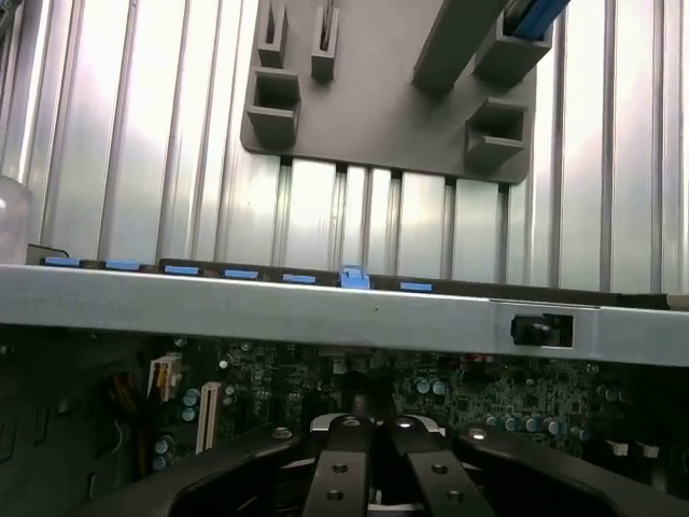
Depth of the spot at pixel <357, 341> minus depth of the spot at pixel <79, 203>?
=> About -16.4 centimetres.
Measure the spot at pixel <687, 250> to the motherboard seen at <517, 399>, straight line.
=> About 17.6 centimetres.
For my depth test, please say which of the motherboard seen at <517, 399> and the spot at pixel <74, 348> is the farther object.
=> The motherboard seen at <517, 399>.
